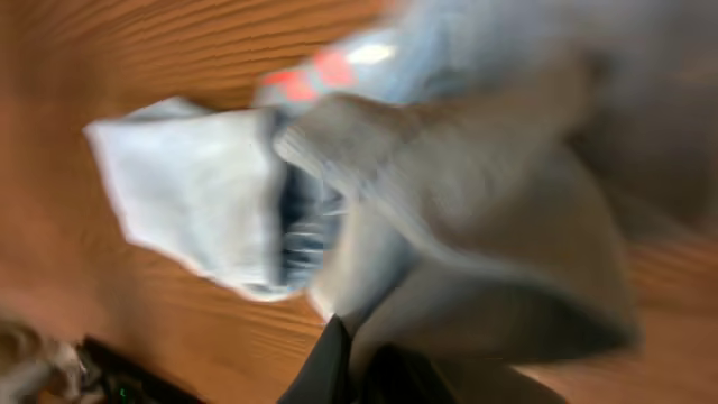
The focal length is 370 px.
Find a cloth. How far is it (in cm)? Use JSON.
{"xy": [193, 168], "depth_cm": 27.0}
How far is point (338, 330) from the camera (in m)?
0.081
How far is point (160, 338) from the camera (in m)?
0.453
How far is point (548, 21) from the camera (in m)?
0.163
